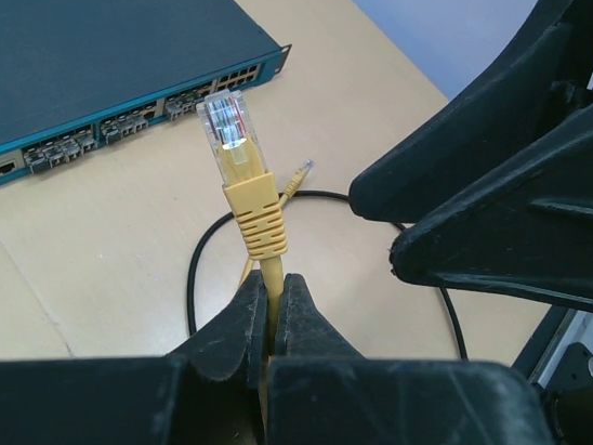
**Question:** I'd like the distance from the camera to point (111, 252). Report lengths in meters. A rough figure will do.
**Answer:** 0.34 m

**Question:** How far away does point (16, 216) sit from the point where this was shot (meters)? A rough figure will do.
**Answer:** 0.33 m

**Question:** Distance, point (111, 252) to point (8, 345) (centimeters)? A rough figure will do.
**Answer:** 10 cm

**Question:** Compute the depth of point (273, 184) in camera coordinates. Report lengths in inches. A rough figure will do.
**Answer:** 4 in

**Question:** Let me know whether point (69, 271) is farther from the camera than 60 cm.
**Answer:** nope

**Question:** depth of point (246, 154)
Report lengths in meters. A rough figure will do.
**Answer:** 0.11 m

